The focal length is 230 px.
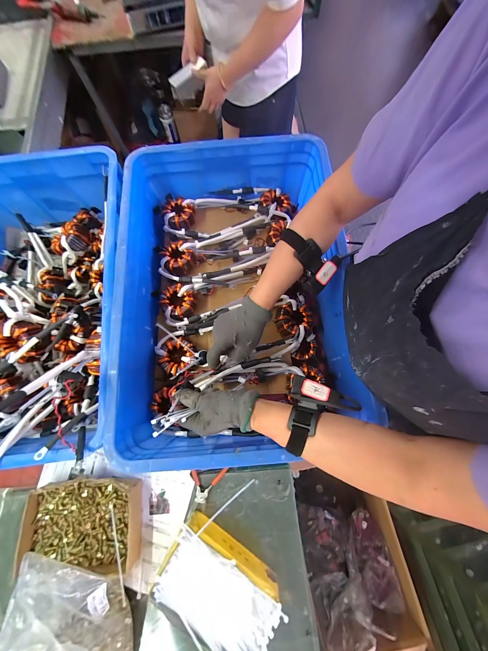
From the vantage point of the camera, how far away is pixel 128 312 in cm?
47.7

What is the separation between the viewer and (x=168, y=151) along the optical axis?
496 millimetres

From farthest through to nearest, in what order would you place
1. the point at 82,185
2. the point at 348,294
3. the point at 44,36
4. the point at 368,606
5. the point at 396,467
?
the point at 44,36, the point at 368,606, the point at 82,185, the point at 348,294, the point at 396,467

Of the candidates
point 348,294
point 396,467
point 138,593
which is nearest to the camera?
point 396,467

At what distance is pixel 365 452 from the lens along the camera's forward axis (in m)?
0.256

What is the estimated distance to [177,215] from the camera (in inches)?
21.78

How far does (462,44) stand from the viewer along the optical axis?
0.545 feet

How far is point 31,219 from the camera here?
0.635 metres

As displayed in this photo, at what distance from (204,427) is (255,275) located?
1.153 ft

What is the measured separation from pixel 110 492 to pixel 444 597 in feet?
3.756

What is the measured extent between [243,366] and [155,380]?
184 millimetres

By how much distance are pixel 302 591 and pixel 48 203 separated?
1063 millimetres

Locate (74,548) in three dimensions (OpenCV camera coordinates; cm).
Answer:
(-33.2, 43.6, 44.5)

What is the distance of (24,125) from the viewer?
797mm

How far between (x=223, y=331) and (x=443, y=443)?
294 mm

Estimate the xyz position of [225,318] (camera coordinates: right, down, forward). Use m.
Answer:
(-0.031, -0.012, 0.392)

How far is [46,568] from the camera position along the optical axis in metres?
0.375

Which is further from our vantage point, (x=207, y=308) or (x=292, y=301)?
(x=207, y=308)

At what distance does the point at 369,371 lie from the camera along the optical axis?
241 millimetres

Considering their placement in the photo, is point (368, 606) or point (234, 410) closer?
point (234, 410)

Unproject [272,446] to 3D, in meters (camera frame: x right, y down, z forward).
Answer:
(0.042, 0.180, 0.337)

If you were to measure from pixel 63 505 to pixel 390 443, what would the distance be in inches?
24.10
